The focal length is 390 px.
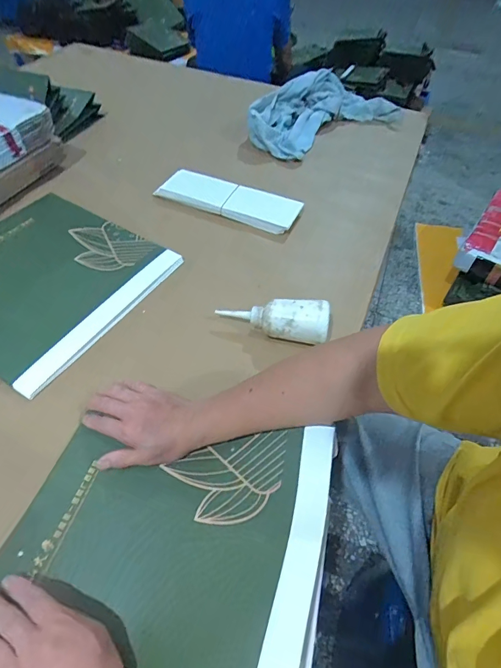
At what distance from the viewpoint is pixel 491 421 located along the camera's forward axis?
256mm

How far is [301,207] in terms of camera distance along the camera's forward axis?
76.3 centimetres

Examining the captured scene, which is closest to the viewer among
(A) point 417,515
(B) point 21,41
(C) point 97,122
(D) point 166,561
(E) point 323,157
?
(D) point 166,561

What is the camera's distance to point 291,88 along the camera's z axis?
980 mm

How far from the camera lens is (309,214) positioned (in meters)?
0.745

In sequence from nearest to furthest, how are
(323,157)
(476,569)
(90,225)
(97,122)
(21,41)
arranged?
(476,569)
(90,225)
(323,157)
(97,122)
(21,41)

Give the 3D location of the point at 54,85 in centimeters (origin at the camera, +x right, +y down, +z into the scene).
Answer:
(-43.2, -54.6, 84.9)

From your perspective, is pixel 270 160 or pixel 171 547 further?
pixel 270 160

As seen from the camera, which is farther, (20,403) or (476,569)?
(20,403)

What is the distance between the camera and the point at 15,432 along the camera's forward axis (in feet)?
1.579

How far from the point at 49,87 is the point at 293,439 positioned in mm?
923

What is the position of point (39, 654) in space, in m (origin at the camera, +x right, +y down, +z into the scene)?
(-0.173, 0.263, 0.317)

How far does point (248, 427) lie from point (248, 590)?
0.492 ft

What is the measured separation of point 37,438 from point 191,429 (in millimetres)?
206

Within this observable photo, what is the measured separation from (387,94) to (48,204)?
2311 mm

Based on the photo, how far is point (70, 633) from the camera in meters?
0.323

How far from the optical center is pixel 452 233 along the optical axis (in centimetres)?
177.0

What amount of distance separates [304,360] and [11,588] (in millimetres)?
346

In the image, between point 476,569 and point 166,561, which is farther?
point 166,561

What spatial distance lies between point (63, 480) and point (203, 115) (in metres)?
0.790

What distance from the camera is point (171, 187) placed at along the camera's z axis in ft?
2.490

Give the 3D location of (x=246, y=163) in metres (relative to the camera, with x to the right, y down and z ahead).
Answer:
(-0.008, -0.385, 0.874)

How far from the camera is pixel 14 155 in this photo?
702mm
